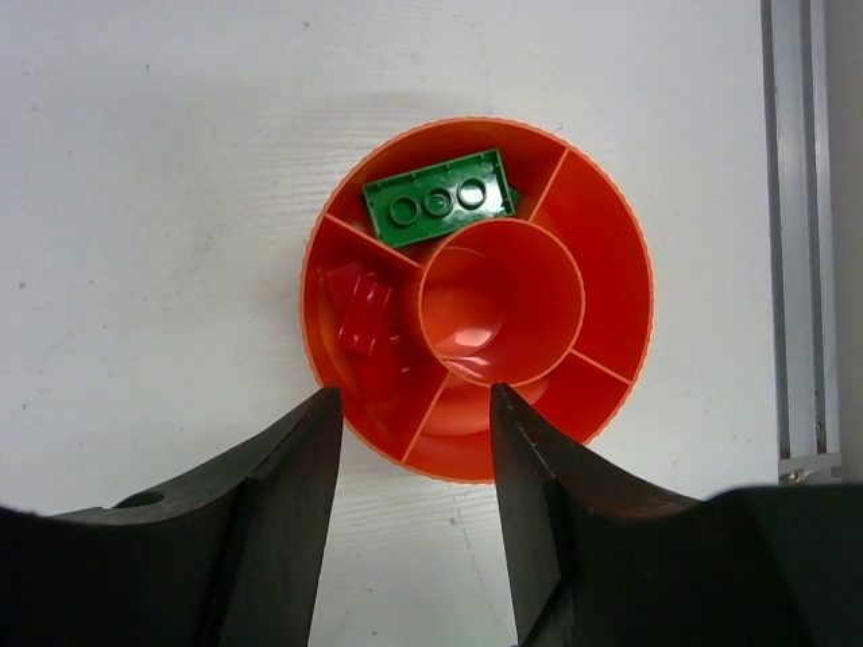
Which side should the orange bowl located at [531, 299] be moved toward, right or left in this photo, to come in line with the gripper?

left

So if the arm pushes the gripper 200 mm forward, do the fingertips end up past the green brick located at [426, 202] or not? Yes or no?

Yes.

